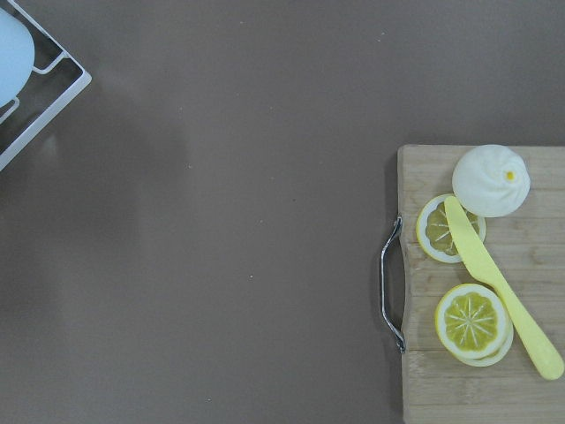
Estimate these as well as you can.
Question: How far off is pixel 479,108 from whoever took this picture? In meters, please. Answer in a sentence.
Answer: Measured from the camera, pixel 479,108 is 0.372 m away.

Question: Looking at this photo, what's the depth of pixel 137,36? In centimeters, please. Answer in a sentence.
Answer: The distance from the camera to pixel 137,36 is 36.7 cm.

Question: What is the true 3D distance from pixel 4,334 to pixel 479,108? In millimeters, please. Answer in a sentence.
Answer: From pixel 4,334 to pixel 479,108 it is 458 mm.

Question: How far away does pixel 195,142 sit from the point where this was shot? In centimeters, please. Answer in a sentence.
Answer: The distance between the lens and pixel 195,142 is 36.1 cm.

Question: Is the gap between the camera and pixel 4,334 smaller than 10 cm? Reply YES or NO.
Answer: NO

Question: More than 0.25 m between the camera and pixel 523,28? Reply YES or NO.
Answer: YES

